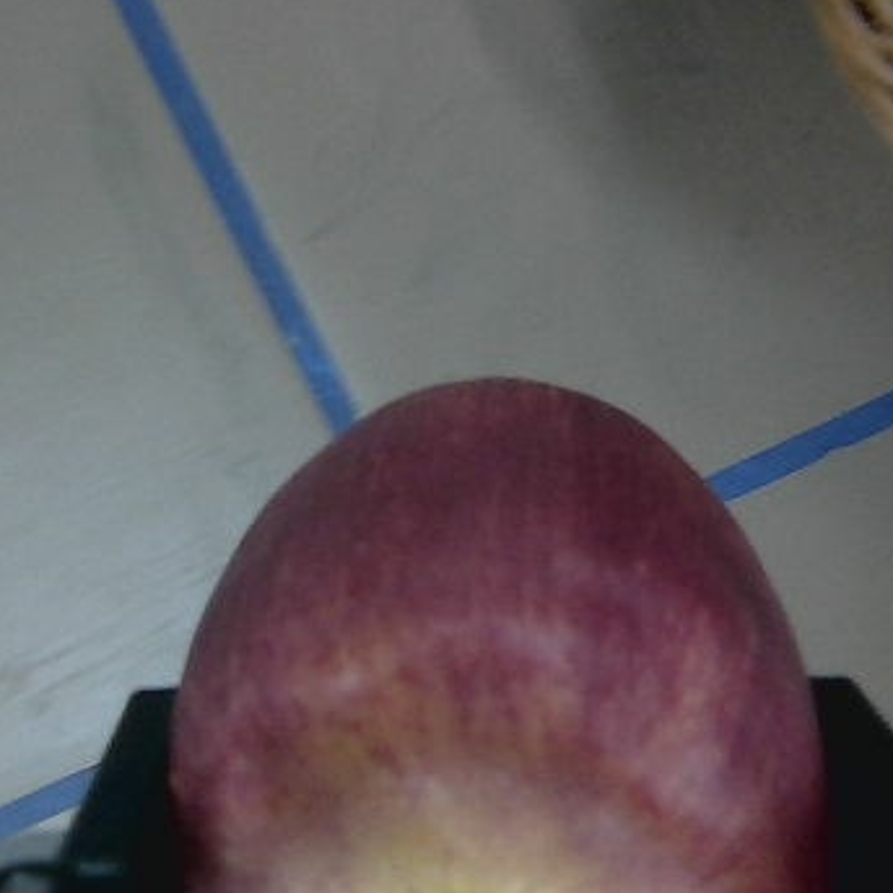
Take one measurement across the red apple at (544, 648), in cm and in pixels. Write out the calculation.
Actual span ≈ 6.5 cm
Opposite edges: (193, 648), (795, 648)
Span in pixels = 795 - 193 = 602 px
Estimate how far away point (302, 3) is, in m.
0.328
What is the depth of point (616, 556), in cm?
12.4
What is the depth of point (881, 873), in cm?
11.9
